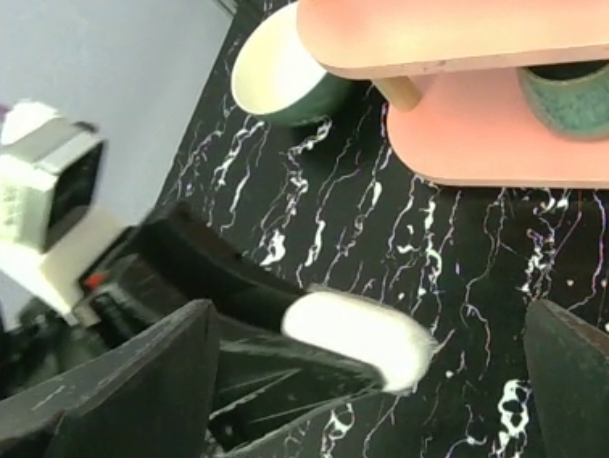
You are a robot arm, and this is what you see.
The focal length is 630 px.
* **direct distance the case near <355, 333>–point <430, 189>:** 14.4 inches
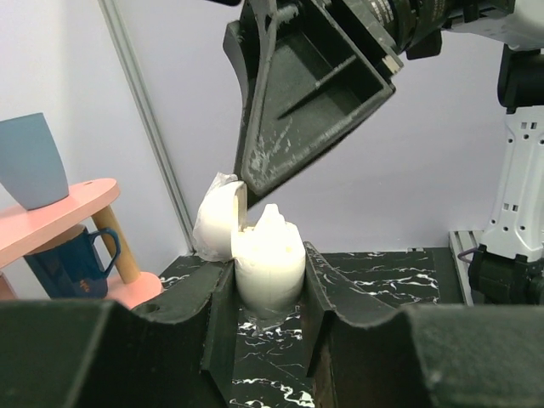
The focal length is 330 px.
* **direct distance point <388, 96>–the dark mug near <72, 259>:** 17.7 inches
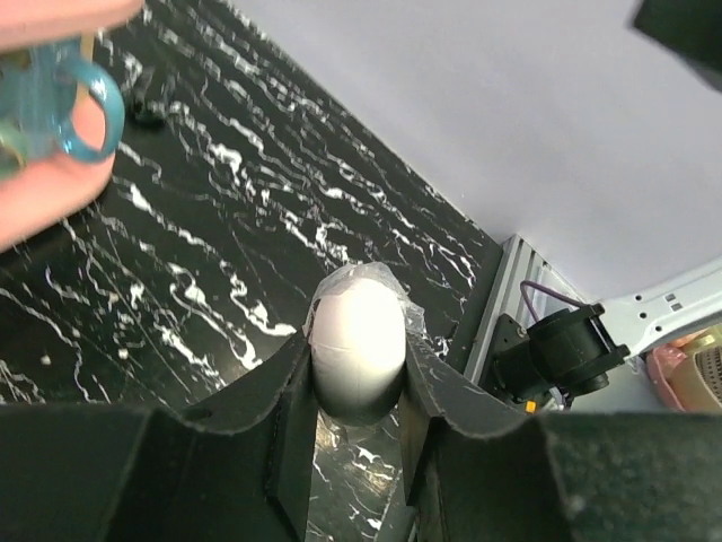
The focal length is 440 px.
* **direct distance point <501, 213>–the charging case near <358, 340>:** 28.5 inches
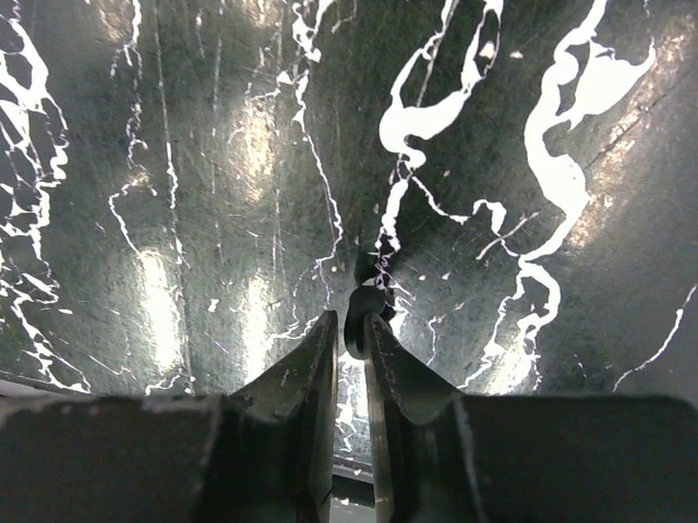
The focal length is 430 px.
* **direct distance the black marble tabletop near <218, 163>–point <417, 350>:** 4.0 inches
